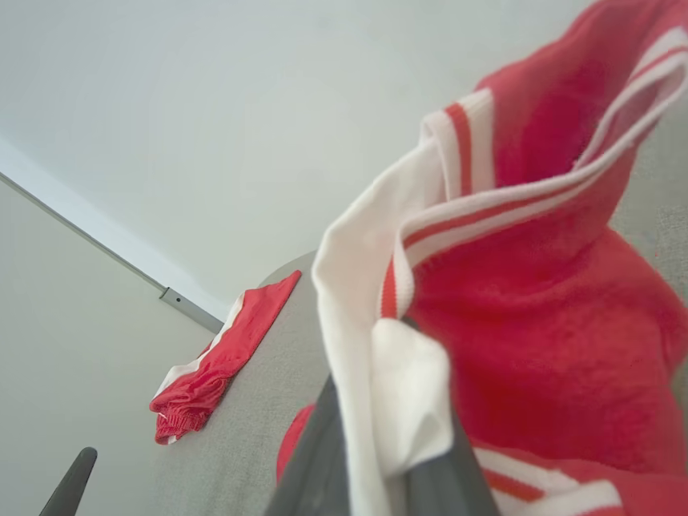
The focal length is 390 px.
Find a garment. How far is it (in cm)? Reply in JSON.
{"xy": [194, 385], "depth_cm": 47.6}
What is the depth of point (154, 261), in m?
1.132
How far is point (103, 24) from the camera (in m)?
0.602
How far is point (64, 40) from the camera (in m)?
0.650
